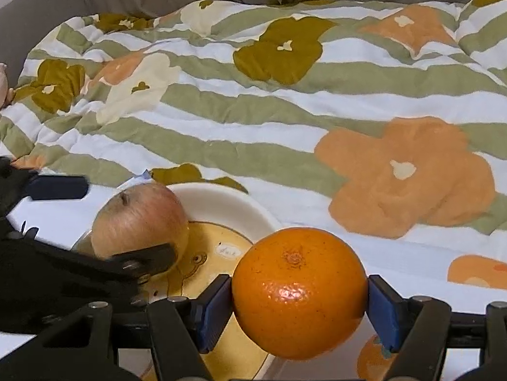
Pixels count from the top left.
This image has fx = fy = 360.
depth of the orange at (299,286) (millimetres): 119
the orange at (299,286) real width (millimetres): 50
